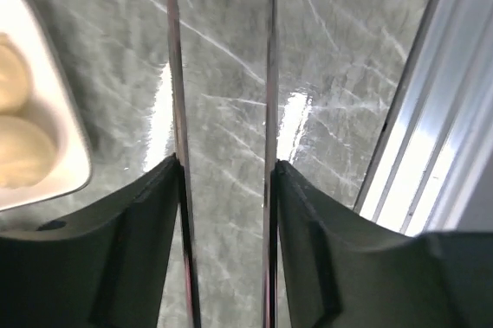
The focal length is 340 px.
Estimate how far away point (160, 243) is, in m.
0.113
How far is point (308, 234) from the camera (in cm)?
7.6
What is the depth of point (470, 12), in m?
0.252
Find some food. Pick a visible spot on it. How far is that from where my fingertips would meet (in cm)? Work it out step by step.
Where the fingertips would meet: at (227, 165), depth ≈ 14.9 cm
Food: at (10, 153), depth ≈ 22.1 cm
Forward = object depth - fingertip depth = 22.1 - 14.9 = 7.2 cm
Right of the fingertips ≈ -14.6 cm
Down from the fingertips ≈ 0.1 cm
Straight-line distance = sqrt(forward^2 + right^2 + down^2) = sqrt(7.2^2 + (-14.6)^2 + 0.1^2) = 16.3 cm
